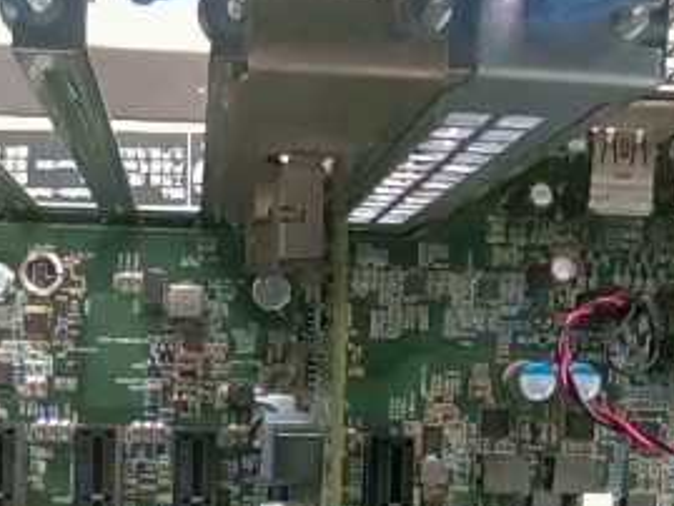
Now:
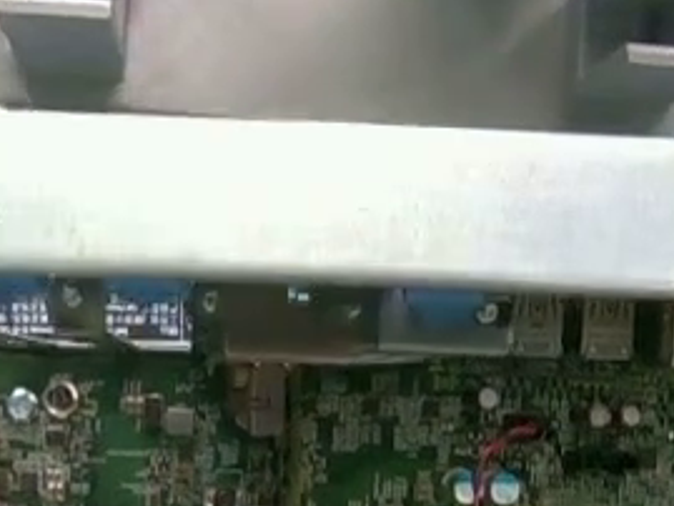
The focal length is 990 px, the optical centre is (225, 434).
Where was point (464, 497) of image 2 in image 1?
[532, 392]
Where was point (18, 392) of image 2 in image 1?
out of view
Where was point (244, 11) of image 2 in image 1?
out of view
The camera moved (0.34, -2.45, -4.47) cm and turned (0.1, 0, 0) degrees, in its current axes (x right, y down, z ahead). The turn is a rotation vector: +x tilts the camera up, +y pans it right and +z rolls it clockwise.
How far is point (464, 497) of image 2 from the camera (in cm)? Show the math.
Same point in image 1: (532, 392)
Lens distortion: small
Corrected for the turn = (532, 392) rotated by (-0.1, 0, 0) degrees = (532, 394)
Parallax in y = 394 - 497 = -103 px
Pixels from centre = 394 - 434 = -40 px
Depth = (focal length * move down - pixels from centre * move ahead) / parallax = (990 * (-2.45) - (-40) * (-4.47)) / (-103) = (-2425.5 - 178.8) / (-103) = -2604.3 / (-103) = 25.3 cm
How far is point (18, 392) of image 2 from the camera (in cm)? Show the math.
Same point in image 1: out of view, so can't triangulate
Depth ≈ 25.1 cm
